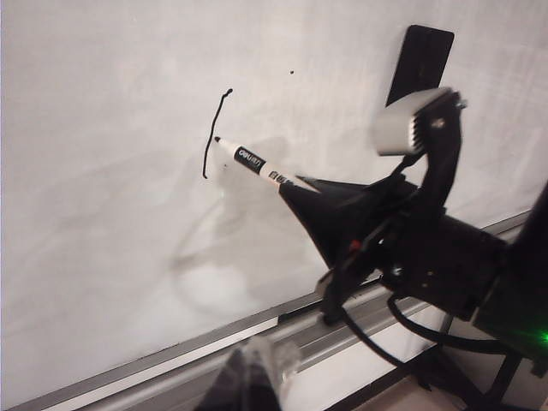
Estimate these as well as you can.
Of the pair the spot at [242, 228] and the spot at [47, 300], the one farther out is the spot at [242, 228].
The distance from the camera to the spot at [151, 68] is 28 cm.
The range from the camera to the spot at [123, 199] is 32 cm.
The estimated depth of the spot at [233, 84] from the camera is 33 cm.
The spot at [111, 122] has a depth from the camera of 28 cm.
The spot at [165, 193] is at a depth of 34 cm.
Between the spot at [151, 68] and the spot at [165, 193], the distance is 10 cm.
